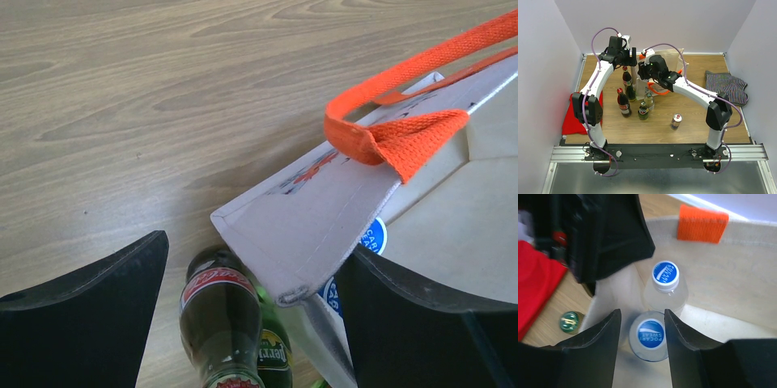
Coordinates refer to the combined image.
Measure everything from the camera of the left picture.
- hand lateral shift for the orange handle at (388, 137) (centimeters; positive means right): +6
